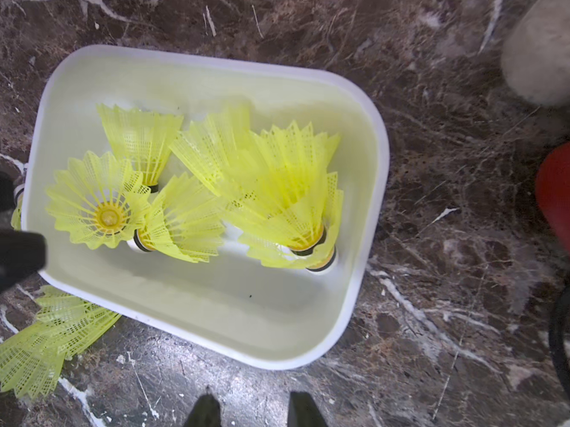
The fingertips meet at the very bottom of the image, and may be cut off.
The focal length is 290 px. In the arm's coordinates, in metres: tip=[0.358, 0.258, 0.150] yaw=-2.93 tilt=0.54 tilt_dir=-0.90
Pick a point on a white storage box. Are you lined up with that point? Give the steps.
White storage box: pixel (268, 316)
Spot straight below the gripper: (299, 319)
Gap right in the picture ~ -0.025 m
Gap up in the picture ~ -0.001 m
Picture right, in the arm's axes = (cos(yaw), sin(yaw)) = (cos(-2.93), sin(-2.93)) = (-0.978, -0.210)
Picture up, in the arm's axes = (-sin(yaw), cos(yaw)) = (0.210, -0.978)
Move = gap right * picture right + gap up * picture up = -0.025 * (-0.978, -0.210) + (-0.001) * (0.210, -0.978) = (0.024, 0.006) m
Target = tip + move = (0.358, 0.258) + (0.024, 0.006) = (0.382, 0.264) m
Length of the move = sqrt(0.024**2 + 0.006**2) = 0.025 m
Lined up (within 0.02 m)? 0.025 >= 0.02, so no
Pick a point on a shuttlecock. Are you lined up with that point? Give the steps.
Shuttlecock: pixel (97, 206)
Spot straight below the gripper: (299, 319)
Gap right in the picture ~ -0.146 m
Gap up in the picture ~ 0.078 m
Picture right, in the arm's axes = (cos(yaw), sin(yaw)) = (cos(-2.93), sin(-2.93)) = (-0.978, -0.210)
Picture up, in the arm's axes = (-sin(yaw), cos(yaw)) = (0.210, -0.978)
Move = gap right * picture right + gap up * picture up = -0.146 * (-0.978, -0.210) + 0.078 * (0.210, -0.978) = (0.159, -0.046) m
Target = tip + move = (0.358, 0.258) + (0.159, -0.046) = (0.517, 0.212) m
Length of the move = sqrt(0.159**2 + (-0.046)**2) = 0.166 m
Lined up (within 0.02 m)? 0.166 >= 0.02, so no
